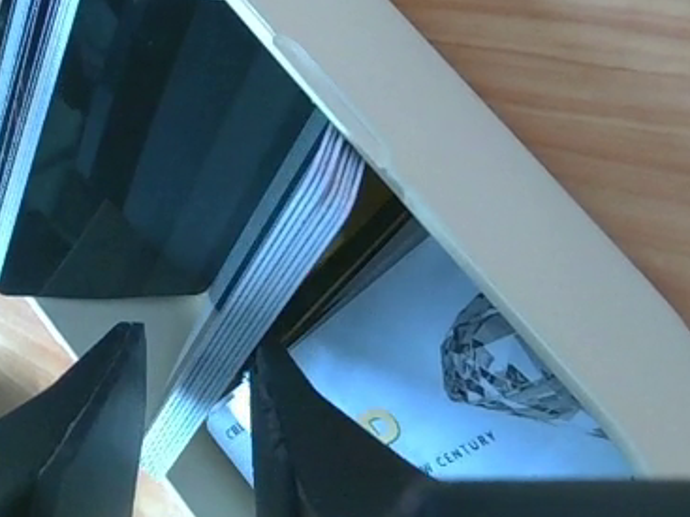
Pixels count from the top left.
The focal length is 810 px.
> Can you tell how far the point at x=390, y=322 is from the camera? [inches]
6.0 inches
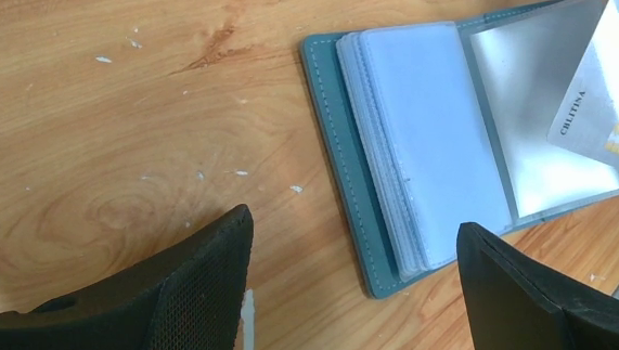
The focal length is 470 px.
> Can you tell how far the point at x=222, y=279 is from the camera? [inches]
4.8 inches
